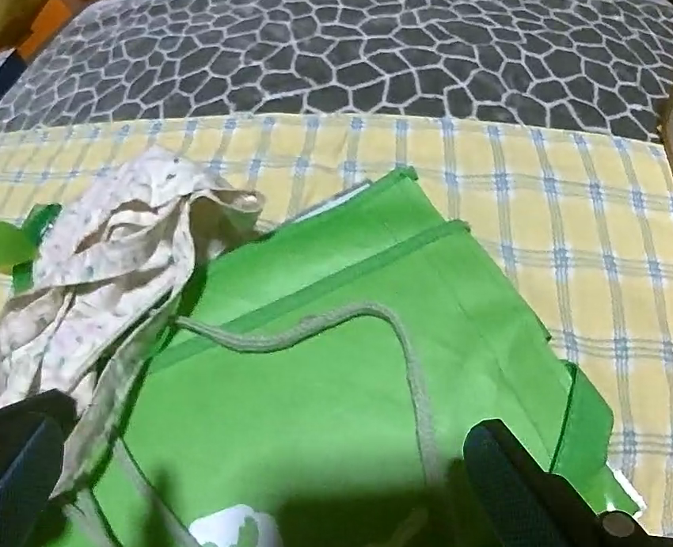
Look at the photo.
(1) From this vantage point, how far off is the green drawstring bag near column 340, row 320?
Solution: 0.192 meters
(2) Is the point at column 494, row 2 nearer the camera than the point at column 372, row 431, or is it the reverse?
Solution: the point at column 372, row 431
(3) How far away from the viewer does the point at column 525, row 442 sit?
Solution: 0.158 meters
